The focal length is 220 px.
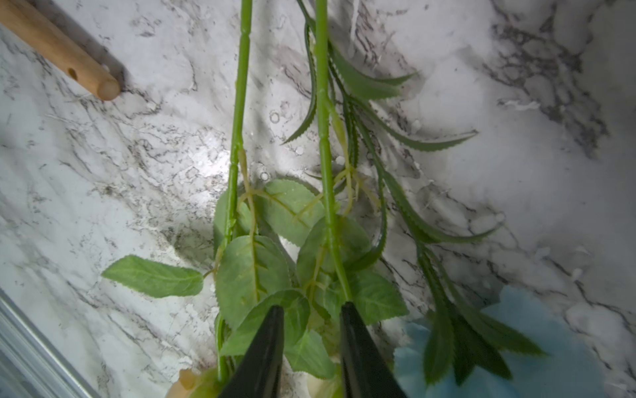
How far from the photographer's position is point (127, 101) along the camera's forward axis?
0.130 meters

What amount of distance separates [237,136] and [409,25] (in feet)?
0.297

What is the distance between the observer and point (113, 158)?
0.141 metres

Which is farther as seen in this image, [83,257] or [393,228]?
[83,257]

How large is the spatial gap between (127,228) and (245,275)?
0.095 m

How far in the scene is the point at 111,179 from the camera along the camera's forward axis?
14.5cm

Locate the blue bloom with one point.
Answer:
[550, 344]

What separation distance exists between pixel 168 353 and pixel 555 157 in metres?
0.266

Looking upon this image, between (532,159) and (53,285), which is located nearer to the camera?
(532,159)

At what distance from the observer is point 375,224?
119mm

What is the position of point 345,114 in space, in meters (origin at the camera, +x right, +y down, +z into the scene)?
(0.017, -0.035, 0.107)

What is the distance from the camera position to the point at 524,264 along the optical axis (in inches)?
4.38

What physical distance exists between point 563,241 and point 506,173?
0.137 feet

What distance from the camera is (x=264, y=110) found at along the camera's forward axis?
117 millimetres

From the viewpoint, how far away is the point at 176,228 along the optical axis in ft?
0.473

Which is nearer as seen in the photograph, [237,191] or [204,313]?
[237,191]

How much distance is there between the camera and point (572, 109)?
0.309ft

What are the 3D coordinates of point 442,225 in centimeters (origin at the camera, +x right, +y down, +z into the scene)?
(6.7, 1.5, 11.4)
